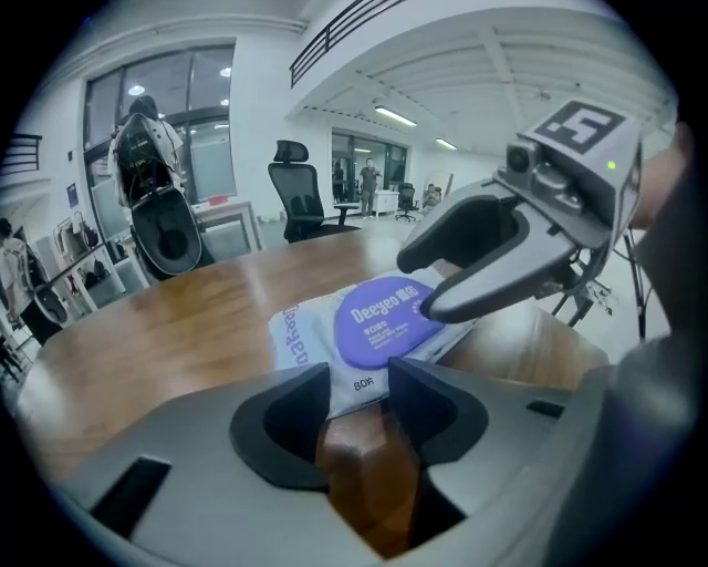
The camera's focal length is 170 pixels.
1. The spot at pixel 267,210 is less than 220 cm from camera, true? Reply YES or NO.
NO
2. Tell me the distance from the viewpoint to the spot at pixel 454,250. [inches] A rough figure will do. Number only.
5
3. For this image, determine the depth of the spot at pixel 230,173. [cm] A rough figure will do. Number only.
258
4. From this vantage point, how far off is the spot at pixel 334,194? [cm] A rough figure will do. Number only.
437
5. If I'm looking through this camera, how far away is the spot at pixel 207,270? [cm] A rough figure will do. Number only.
26
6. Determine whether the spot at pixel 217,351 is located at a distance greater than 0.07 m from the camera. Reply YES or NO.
YES
